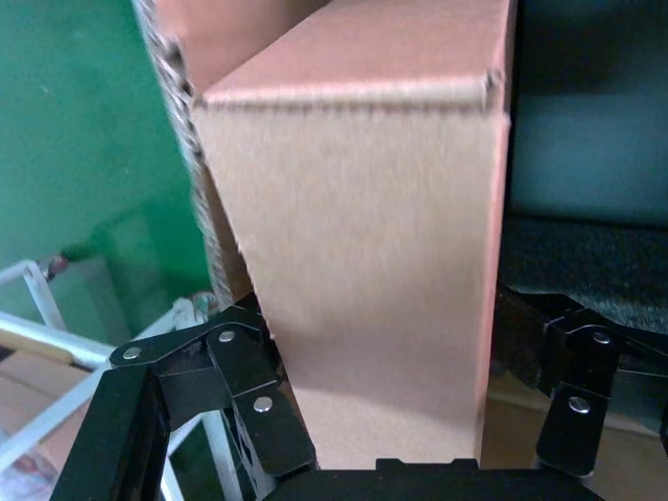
From the lens, the spot at pixel <43, 44> is about 4.7 feet away.
Measured point to point, the spot at pixel <96, 30> and the spot at pixel <658, 292> are 5.0 feet apart.
Measured from the camera, the closer of the spot at pixel <108, 154> and the spot at pixel <96, 30> is the spot at pixel <96, 30>.
